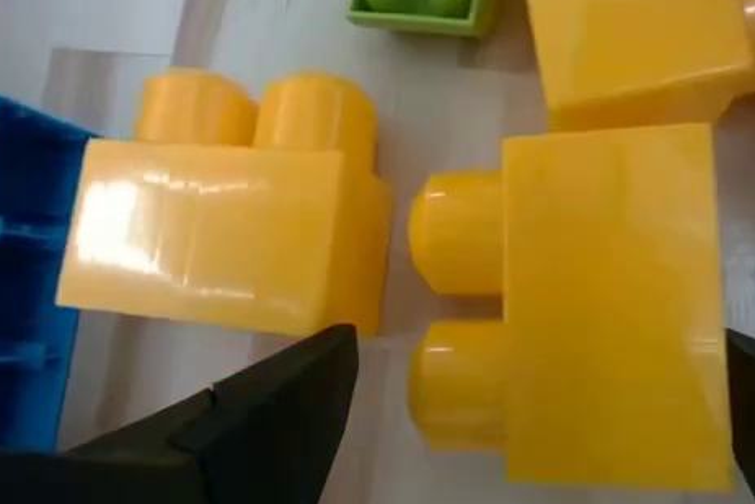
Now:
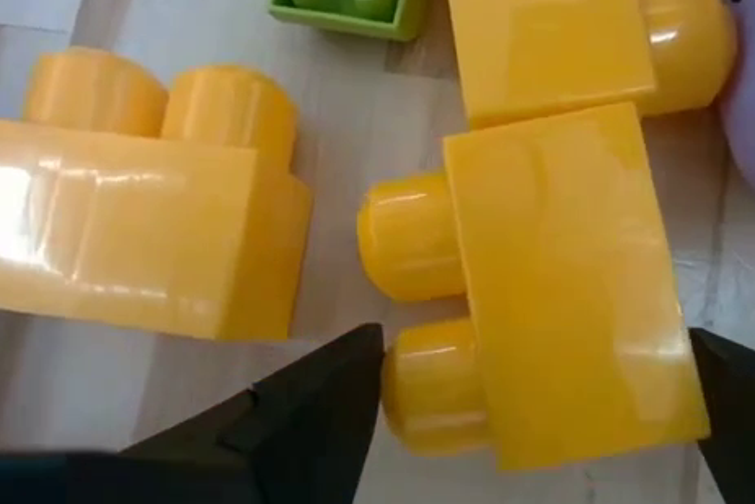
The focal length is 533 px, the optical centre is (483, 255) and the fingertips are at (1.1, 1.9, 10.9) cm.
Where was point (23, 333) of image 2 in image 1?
[141, 337]
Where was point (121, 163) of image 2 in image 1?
[220, 174]
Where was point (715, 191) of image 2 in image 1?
out of view
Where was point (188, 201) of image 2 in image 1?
[280, 206]
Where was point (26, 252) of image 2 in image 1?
[143, 260]
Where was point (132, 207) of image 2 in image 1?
[232, 215]
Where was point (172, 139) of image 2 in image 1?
[263, 147]
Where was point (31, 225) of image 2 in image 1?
[145, 236]
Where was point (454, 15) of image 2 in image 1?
[531, 9]
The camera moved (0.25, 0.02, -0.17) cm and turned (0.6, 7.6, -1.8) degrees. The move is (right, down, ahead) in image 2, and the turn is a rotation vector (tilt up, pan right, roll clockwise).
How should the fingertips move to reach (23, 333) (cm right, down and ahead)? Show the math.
Match in image 1: (141, 337)
Lens distortion: small
Corrected for the turn = (141, 337) rotated by (-0.6, -7.6, 1.8) degrees = (28, 338)
Parallax in x = 28 - 23 = 5 px, too small to triangulate
Depth by eye: about 12.2 cm
Right of the camera: about -10.7 cm
Down from the camera: about 1.8 cm
Offset = (right, down, depth) - fingertips = (-10.7, 1.8, 12.2) - (1.1, 1.9, 10.9) = (-11.8, -0.1, 1.3) cm
Would the fingertips close on that exact spot? no
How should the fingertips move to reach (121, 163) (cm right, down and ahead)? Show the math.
Match in image 1: (220, 174)
Lens distortion: small
Corrected for the turn = (220, 174) rotated by (-0.6, -7.6, 1.8) degrees = (129, 163)
Parallax in x = 129 - 121 = 8 px, too small to triangulate
Depth by eye: about 9.5 cm
Right of the camera = (x - centre x) * depth / focal length = (121 - 483) * 9.5 / 533 = -6.5 cm
Down from the camera = (y - centre y) * depth / focal length = (163 - 255) * 9.5 / 533 = -1.6 cm
Offset = (right, down, depth) - fingertips = (-6.5, -1.6, 9.5) - (1.1, 1.9, 10.9) = (-7.6, -3.5, -1.4) cm
Would the fingertips close on that exact spot? no
